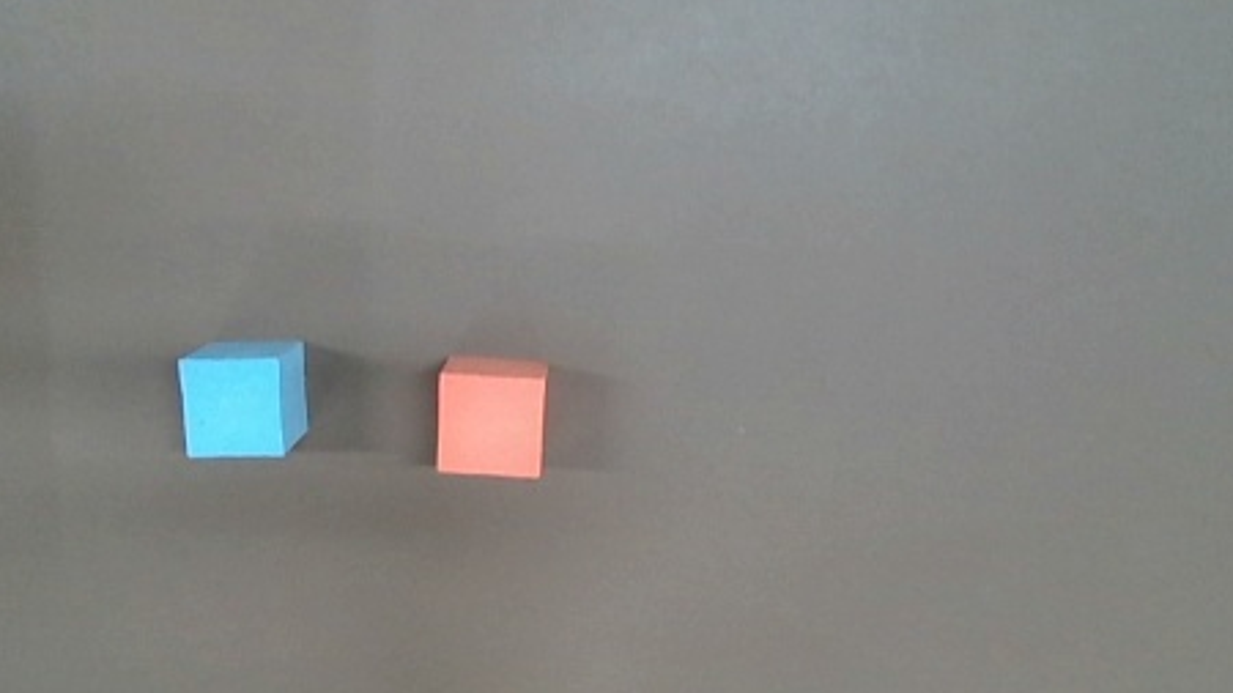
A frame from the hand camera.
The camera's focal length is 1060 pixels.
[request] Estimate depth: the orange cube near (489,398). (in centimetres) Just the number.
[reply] 61.9
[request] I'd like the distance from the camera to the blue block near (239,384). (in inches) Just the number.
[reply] 24.2
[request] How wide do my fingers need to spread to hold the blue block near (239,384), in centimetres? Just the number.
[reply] 7.0
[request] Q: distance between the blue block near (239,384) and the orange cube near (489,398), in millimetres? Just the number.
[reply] 145
